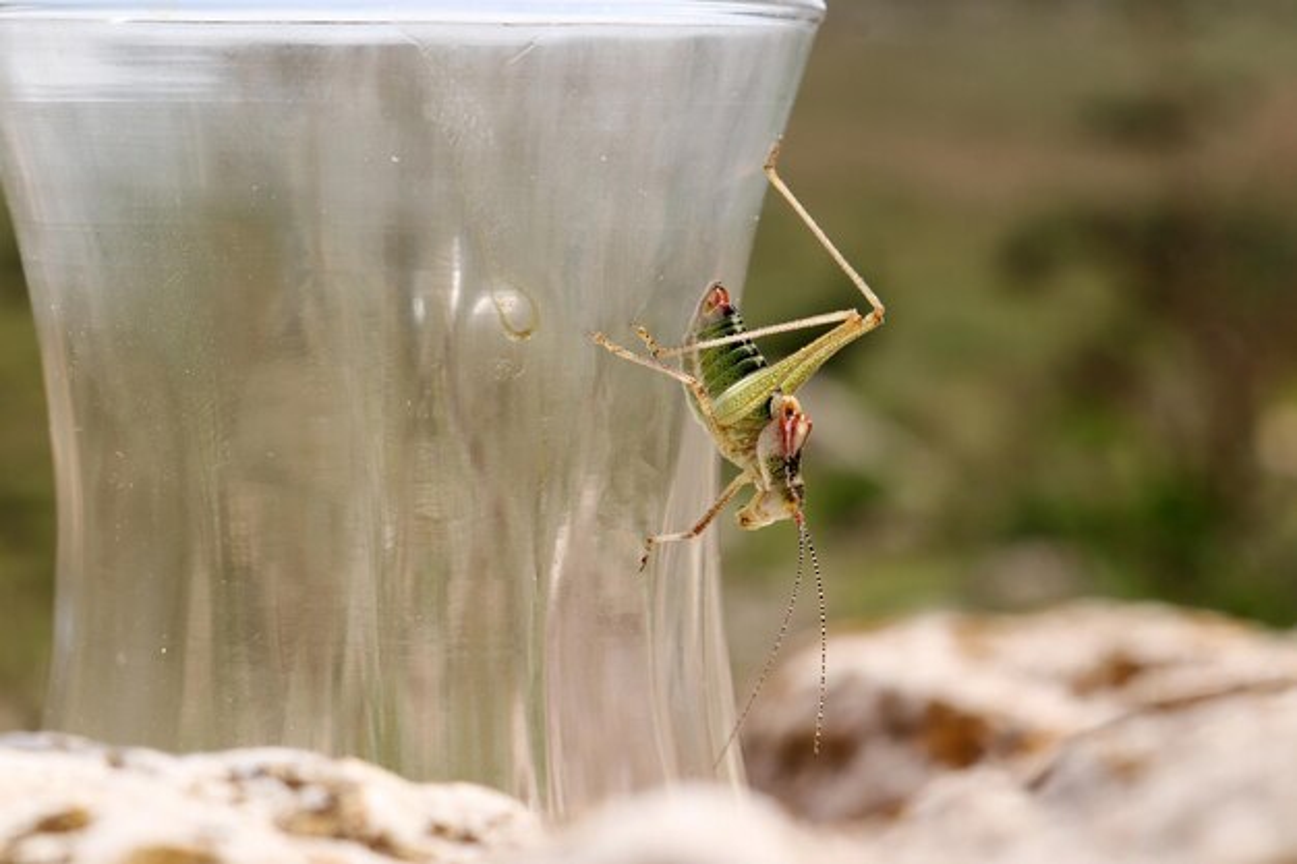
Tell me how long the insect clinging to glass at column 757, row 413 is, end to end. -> 53 mm
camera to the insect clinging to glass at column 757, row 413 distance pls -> 256 mm
